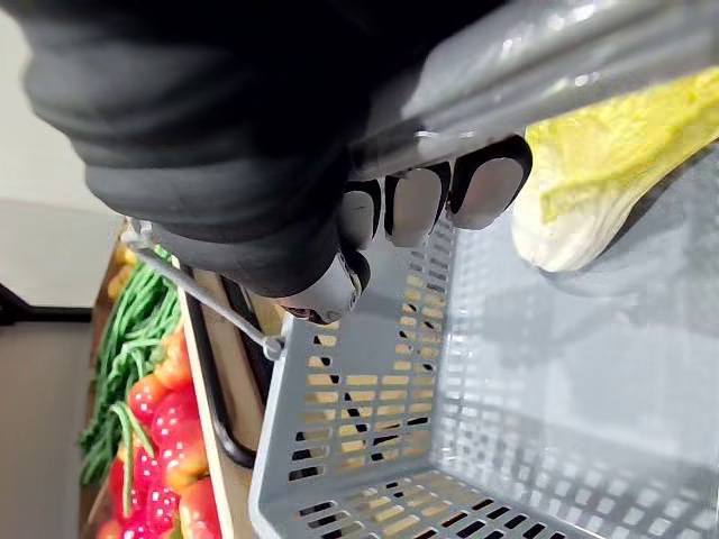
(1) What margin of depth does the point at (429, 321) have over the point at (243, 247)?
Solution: Something like 0.267 m.
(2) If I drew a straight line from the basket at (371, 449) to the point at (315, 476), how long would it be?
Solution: About 0.058 m, straight-line.
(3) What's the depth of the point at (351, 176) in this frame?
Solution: Its depth is about 0.075 m.
